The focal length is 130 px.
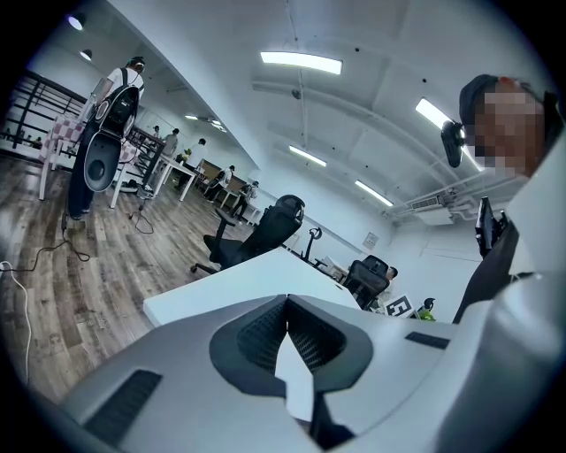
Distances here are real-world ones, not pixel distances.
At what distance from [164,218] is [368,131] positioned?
4125 mm

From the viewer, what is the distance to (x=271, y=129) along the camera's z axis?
3.839 metres

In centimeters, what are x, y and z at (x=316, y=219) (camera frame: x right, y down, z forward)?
(104.8, -30.9, 449.8)

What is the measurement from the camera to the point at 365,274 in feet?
4.672

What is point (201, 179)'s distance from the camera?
192.91 inches

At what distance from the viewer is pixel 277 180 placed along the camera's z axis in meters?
4.813

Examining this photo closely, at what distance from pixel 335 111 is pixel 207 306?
327.1cm

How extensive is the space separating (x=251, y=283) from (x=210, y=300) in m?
0.149

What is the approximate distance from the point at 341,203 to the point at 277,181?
246.7cm

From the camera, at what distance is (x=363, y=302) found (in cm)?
144.2

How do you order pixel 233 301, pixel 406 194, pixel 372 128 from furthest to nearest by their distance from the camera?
pixel 406 194 > pixel 372 128 > pixel 233 301

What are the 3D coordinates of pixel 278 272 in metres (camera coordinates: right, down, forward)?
(-0.031, 0.180, 0.538)

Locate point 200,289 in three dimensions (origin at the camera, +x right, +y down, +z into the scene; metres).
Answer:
(-0.163, 0.117, 0.218)

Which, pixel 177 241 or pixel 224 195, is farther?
pixel 224 195

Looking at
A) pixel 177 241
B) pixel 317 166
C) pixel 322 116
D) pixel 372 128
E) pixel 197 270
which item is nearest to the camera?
pixel 197 270

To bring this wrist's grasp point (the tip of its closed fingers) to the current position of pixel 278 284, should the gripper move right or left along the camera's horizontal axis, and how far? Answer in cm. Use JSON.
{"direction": "left", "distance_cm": 3.4}

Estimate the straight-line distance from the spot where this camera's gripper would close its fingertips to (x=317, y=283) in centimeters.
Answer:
63.3

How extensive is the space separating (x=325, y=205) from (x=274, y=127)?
317.3 cm

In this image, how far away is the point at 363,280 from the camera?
1.426 m

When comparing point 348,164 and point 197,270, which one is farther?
point 348,164

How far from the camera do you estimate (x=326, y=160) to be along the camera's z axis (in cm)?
384.7

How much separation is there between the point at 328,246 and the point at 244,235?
2.741 m

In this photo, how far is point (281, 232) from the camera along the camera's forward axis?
3.510ft

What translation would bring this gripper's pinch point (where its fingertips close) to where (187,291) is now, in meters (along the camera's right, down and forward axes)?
(-0.181, 0.058, 0.084)

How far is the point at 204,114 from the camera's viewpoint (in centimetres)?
377.8

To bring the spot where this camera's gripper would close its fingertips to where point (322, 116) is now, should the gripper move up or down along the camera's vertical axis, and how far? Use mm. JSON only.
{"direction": "up", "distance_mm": 2739}

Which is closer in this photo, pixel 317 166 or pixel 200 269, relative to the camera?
pixel 200 269
